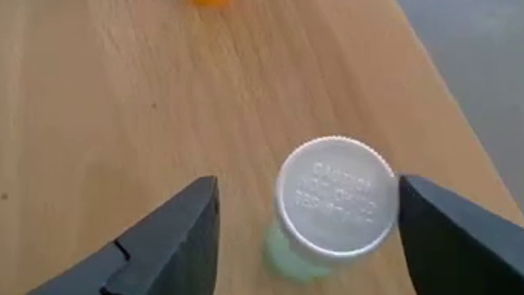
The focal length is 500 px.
object width the pale green bottle at (329, 207): 25 millimeters
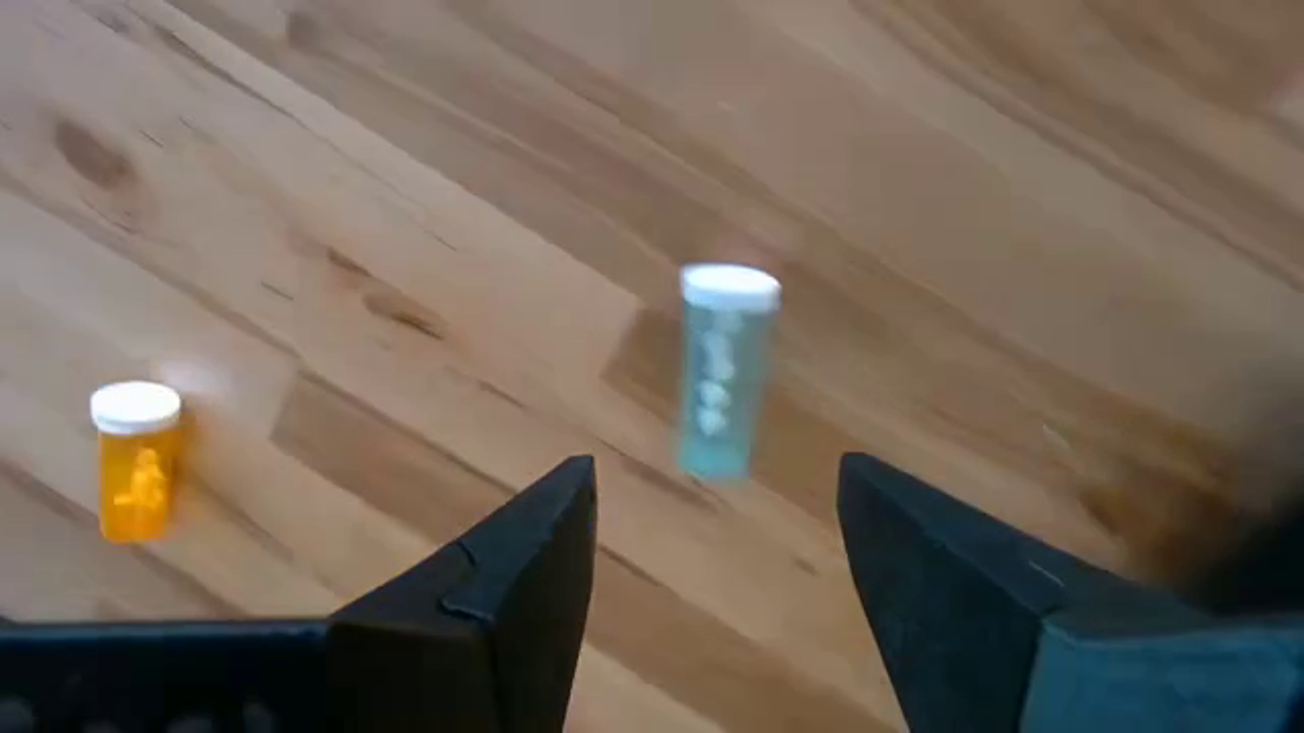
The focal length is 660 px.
object width the green bottle at (718, 377): 28 millimeters
